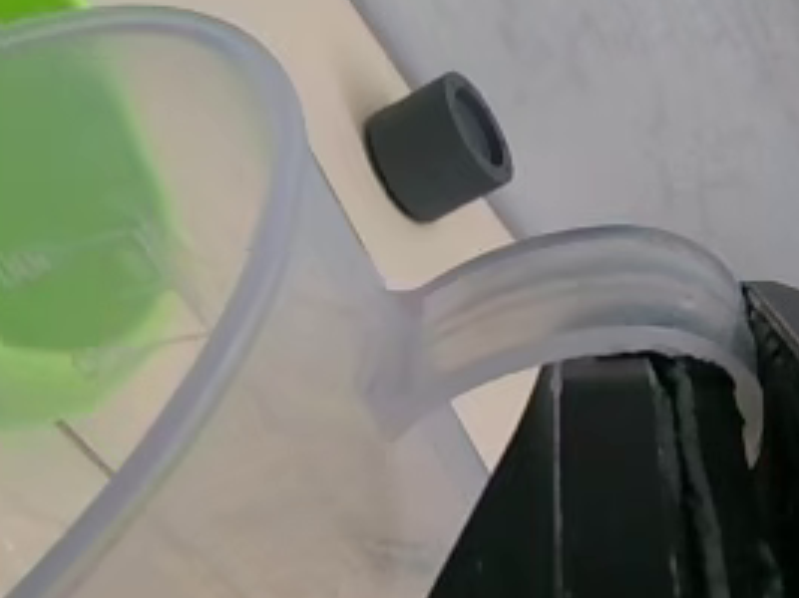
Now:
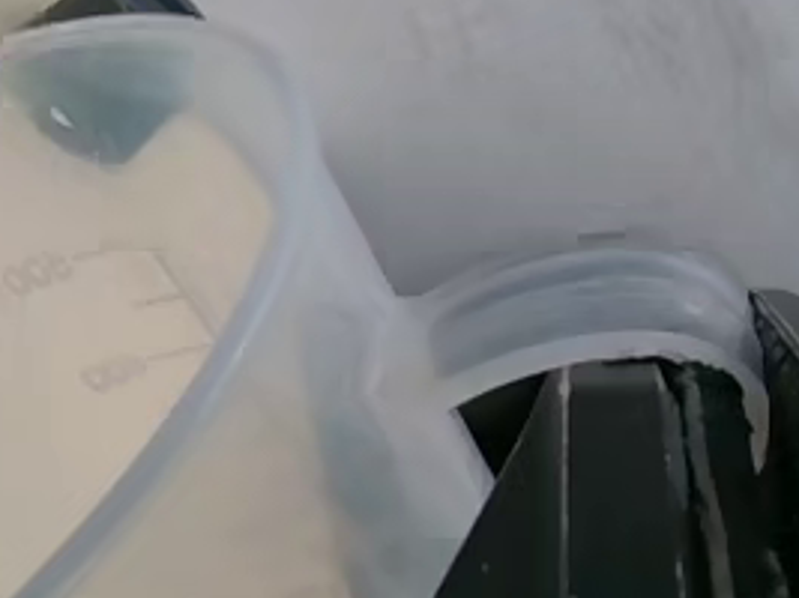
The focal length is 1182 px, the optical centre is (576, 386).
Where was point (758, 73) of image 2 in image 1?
out of view
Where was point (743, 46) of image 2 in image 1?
out of view
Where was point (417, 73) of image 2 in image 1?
[661, 225]
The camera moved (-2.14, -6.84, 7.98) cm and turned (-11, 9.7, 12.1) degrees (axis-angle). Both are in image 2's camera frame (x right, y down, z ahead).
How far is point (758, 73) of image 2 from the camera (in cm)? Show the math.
Same point in image 1: out of view, so can't triangulate
Estimated depth ≈ 65.4 cm
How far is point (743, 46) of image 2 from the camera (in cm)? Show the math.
Same point in image 1: out of view, so can't triangulate
Estimated depth ≈ 64.0 cm
